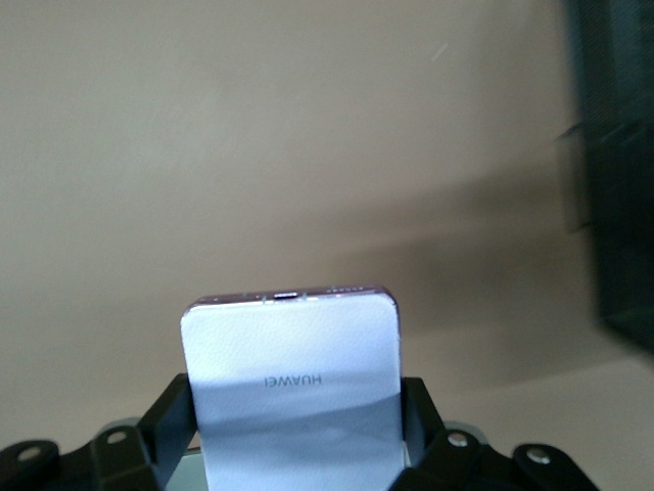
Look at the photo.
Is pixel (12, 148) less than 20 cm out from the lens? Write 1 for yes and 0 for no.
0
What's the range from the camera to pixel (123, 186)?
35.8 cm
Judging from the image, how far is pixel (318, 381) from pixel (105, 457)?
6.6 cm
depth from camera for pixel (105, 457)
10.1 cm
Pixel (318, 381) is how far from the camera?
13.9 cm
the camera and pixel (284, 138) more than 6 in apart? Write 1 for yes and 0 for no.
1
